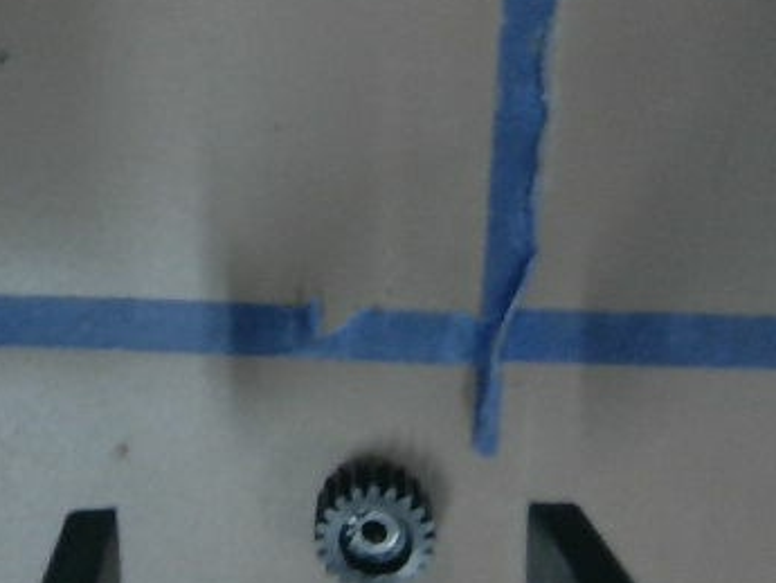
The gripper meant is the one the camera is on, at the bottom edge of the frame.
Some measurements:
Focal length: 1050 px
The bearing gear is located 0.034 meters from the end effector's fingertips.
